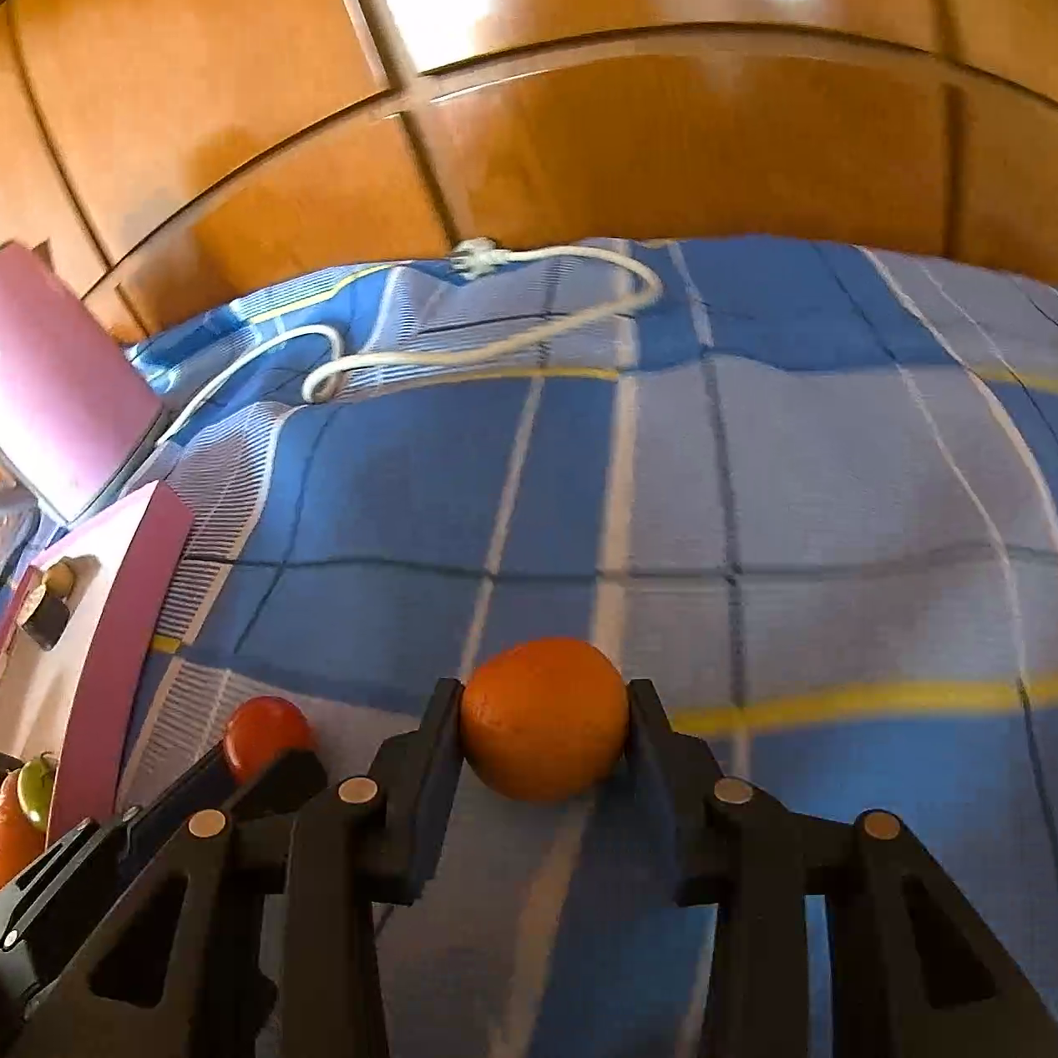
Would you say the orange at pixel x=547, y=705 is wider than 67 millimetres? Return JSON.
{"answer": false}
